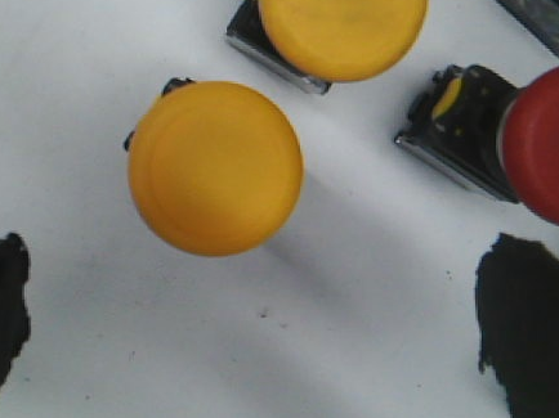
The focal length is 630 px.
Question: I need the width of the yellow button @ x=214, y=172.
Answer: It measures about 38 mm.

